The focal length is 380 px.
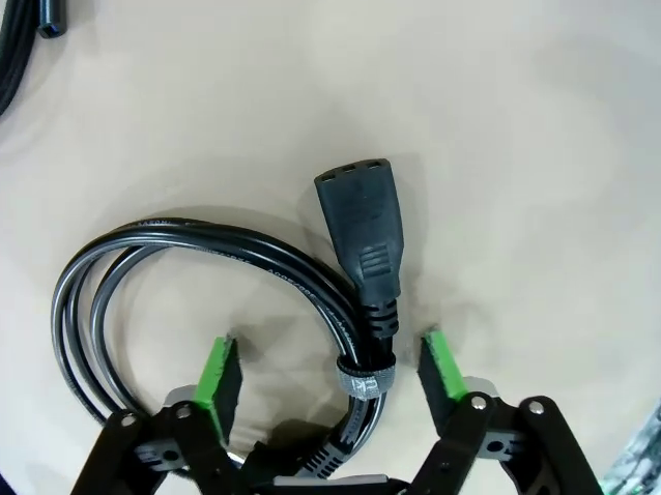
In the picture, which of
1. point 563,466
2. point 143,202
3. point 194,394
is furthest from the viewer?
point 143,202

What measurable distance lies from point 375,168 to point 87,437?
0.24 m

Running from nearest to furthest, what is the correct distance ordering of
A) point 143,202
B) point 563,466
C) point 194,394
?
point 563,466 → point 194,394 → point 143,202

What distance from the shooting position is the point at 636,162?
0.367 feet

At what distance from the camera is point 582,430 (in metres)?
0.17

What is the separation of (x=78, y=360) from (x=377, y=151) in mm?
169

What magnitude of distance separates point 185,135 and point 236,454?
0.16 meters

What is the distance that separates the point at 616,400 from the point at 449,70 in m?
0.20

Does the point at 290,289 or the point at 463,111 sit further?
the point at 290,289

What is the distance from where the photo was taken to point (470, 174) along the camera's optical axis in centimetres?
11.9

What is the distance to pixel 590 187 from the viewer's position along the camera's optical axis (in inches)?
4.64

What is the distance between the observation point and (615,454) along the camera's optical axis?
0.18m

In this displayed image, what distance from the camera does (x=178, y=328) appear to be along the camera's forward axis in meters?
0.15

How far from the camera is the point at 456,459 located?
77 mm

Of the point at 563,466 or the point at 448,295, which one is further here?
the point at 448,295

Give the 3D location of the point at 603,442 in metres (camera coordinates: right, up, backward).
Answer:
(0.179, -0.127, -0.174)

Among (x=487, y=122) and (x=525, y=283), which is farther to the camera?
(x=525, y=283)

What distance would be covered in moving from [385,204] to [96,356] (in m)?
0.15

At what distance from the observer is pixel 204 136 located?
0.12m

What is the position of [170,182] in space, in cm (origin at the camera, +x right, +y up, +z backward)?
(-5.7, 2.3, -12.4)

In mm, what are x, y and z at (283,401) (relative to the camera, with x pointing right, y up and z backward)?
(-21, -70, -160)

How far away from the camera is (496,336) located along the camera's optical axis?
143 millimetres

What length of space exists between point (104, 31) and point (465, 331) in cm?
18.1
